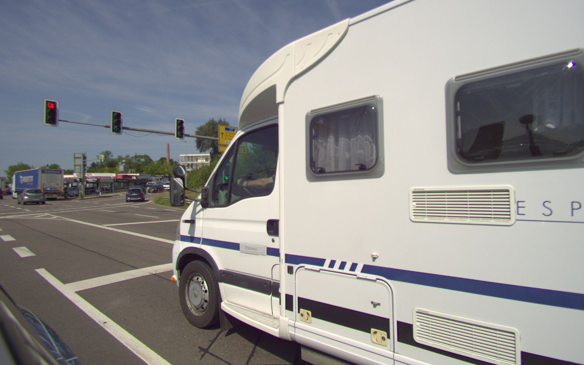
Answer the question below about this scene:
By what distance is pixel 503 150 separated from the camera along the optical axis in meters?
1.44

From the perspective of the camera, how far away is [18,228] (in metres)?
11.2

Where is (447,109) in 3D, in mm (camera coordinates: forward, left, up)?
(1589, -838, 364)

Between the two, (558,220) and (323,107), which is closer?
(558,220)

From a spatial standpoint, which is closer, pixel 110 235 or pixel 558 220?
pixel 558 220

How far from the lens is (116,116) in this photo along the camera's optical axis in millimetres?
17643

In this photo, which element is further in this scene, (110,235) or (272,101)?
(110,235)

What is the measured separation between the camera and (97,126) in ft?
57.2

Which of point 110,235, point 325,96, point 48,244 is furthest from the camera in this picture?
point 110,235

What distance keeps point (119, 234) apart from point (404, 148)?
1050 centimetres

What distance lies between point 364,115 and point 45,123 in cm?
1914

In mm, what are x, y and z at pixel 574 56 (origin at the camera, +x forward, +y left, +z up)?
(1319, -1249, 527)

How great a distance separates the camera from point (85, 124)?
17016mm

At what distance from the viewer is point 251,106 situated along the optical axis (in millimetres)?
2724

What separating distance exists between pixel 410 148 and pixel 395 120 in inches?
7.0

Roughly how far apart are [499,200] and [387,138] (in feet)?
2.05

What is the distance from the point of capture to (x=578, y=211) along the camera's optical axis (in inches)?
49.5

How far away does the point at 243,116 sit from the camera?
2894 mm

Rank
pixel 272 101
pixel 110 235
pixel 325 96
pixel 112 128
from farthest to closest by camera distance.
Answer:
1. pixel 112 128
2. pixel 110 235
3. pixel 272 101
4. pixel 325 96

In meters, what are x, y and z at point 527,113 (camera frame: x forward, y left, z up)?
(3.04, -2.40, 0.66)

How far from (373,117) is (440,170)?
0.59 meters

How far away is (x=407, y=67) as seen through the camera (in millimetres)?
1752

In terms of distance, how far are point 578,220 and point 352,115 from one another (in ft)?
4.15
